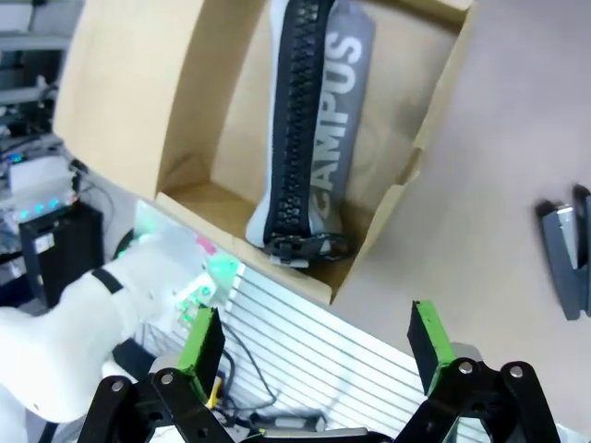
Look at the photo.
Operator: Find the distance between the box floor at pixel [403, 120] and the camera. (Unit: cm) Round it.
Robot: roughly 26 cm
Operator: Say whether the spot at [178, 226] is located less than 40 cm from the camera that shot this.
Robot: no
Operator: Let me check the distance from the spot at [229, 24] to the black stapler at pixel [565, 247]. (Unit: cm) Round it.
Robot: roughly 34 cm
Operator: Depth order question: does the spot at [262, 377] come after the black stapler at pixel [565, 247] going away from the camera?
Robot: yes
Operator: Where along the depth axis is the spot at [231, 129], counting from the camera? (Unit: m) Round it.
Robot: roughly 0.33 m
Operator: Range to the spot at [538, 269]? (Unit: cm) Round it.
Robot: roughly 26 cm
